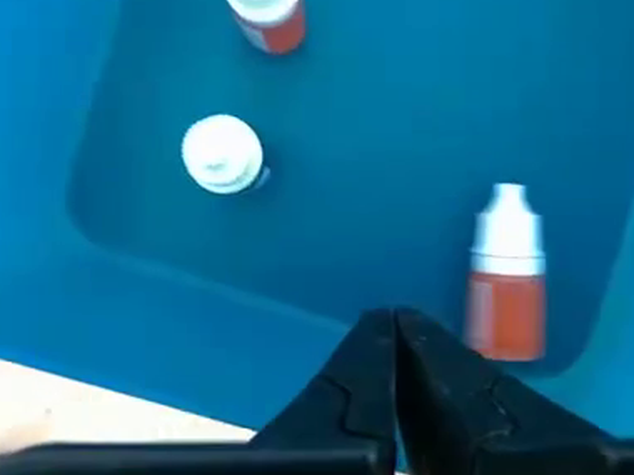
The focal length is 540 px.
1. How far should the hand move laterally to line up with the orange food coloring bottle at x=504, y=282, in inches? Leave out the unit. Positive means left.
-1.5
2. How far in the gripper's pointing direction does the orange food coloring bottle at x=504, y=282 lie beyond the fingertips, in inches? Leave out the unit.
1.7
